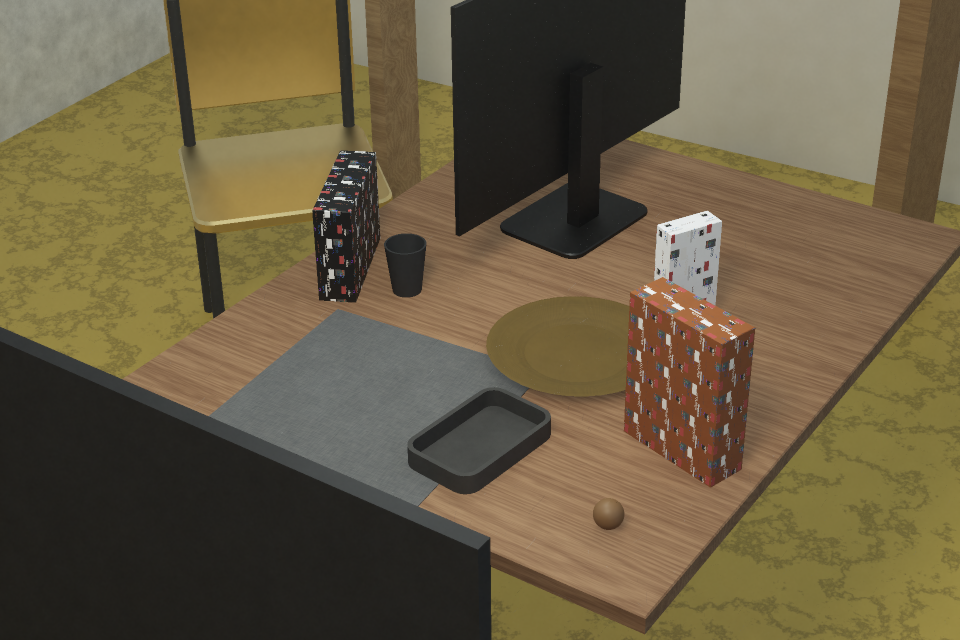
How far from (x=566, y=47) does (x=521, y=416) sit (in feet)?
2.070

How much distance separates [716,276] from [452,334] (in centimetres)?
40.5

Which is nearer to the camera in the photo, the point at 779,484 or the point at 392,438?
the point at 392,438

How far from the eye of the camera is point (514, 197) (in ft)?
8.259

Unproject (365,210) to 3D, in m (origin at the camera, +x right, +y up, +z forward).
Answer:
(-0.180, 0.172, 2.502)

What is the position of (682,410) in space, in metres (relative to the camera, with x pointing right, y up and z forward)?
(0.263, -0.117, 2.064)

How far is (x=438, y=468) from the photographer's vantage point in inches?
81.66

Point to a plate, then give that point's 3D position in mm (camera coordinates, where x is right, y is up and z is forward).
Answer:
(563, 345), at (124, -38, 2356)

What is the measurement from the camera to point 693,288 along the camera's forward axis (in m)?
2.368

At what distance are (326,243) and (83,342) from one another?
5.358ft

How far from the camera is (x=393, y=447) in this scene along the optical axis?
2.156 meters

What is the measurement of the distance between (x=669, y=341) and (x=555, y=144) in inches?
24.34

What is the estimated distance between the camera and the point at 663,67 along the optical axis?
2.733 metres

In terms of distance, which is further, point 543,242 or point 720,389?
point 543,242

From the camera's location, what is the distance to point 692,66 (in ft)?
15.219

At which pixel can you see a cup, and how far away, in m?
(406,263), 2.444 m

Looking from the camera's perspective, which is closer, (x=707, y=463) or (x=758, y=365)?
(x=707, y=463)

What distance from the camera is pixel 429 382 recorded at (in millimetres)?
2286

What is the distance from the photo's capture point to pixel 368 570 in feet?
5.016
